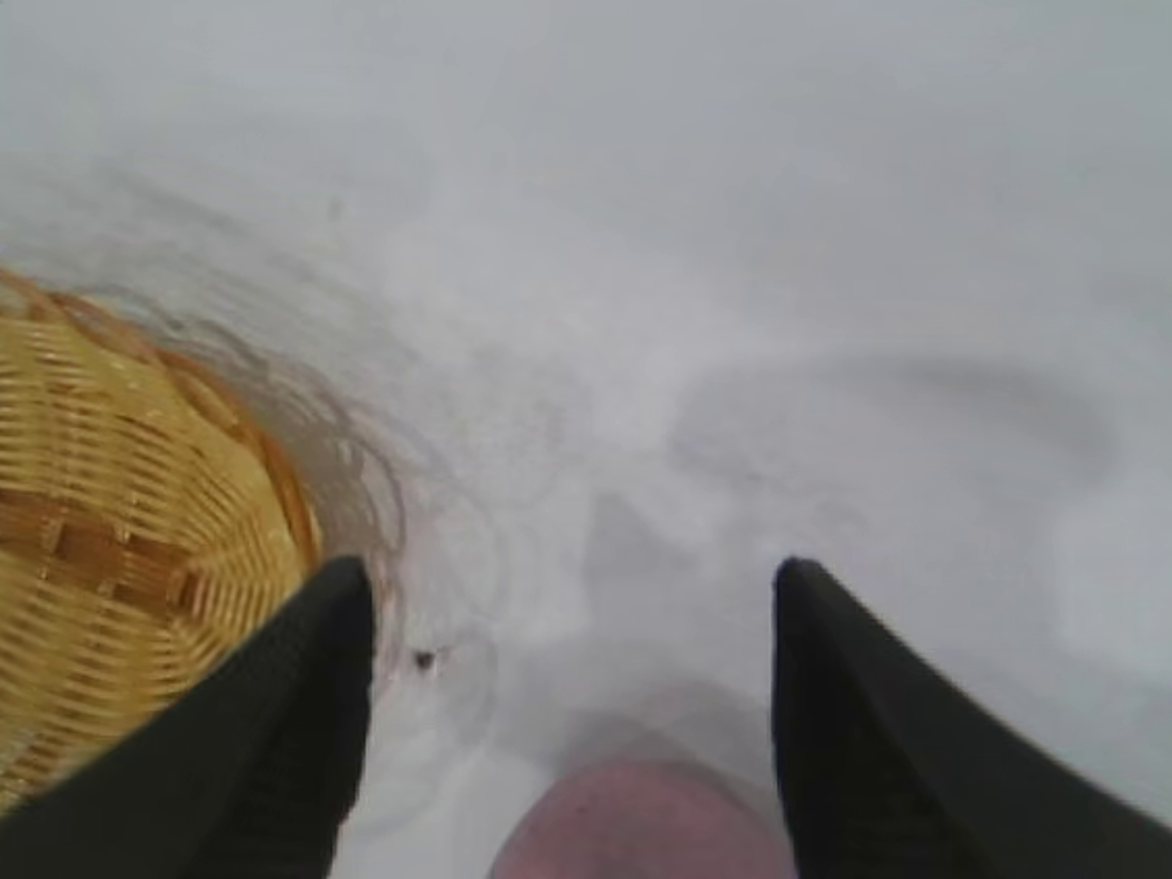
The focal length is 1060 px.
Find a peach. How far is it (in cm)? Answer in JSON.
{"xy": [643, 828], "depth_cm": 21.4}
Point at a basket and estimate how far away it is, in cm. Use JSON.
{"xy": [82, 570], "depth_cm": 26.1}
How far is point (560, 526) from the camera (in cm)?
23.7
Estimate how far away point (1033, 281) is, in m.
0.219
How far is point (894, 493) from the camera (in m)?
0.219
